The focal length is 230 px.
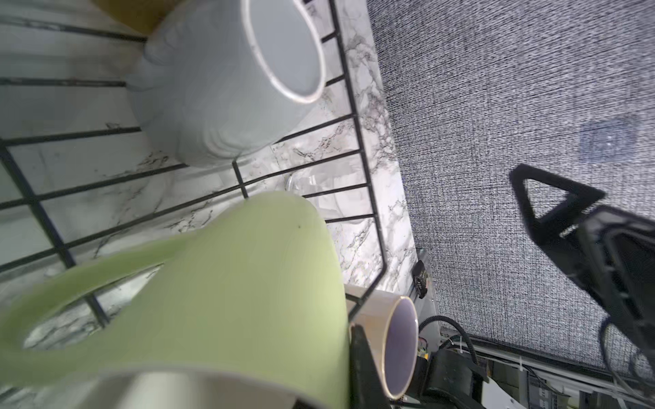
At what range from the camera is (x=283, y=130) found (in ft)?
0.44

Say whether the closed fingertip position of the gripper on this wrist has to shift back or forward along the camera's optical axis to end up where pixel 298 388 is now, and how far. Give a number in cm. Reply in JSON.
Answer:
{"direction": "back", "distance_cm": 4.2}

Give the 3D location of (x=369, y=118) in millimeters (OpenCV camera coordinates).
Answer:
(62, -161, 426)

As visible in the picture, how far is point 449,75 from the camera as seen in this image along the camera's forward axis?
0.47 m

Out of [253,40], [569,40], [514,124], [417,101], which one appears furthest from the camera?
[417,101]

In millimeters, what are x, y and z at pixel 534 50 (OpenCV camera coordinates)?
(336, -255, 388)

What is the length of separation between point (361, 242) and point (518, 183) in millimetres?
227

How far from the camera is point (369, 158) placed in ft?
1.38

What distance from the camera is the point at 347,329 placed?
0.263ft

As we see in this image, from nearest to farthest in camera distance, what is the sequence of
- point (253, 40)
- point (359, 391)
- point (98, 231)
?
point (359, 391) < point (253, 40) < point (98, 231)

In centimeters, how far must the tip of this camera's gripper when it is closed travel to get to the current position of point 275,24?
13.2

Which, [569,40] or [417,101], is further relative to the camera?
[417,101]

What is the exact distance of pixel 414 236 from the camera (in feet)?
2.16

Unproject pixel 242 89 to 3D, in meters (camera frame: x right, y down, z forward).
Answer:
(-0.043, -0.052, 0.104)

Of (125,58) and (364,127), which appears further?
(364,127)

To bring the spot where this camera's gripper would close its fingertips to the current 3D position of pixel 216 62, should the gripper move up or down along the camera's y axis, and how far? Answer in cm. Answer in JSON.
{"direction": "up", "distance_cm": 11.1}

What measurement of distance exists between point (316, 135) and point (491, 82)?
37.0cm

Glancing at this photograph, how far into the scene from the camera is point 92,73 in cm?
14.5

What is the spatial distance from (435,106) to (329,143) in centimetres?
31.1

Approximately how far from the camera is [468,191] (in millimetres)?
533

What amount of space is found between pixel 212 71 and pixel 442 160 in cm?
53.3

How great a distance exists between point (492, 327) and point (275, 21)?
80.8 centimetres

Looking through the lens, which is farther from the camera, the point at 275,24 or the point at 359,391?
the point at 275,24

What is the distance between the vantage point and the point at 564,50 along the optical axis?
14.58 inches

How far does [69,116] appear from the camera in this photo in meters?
0.14

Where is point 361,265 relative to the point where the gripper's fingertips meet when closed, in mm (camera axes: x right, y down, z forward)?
(42, 36, 290)

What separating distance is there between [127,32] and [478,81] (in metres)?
0.52
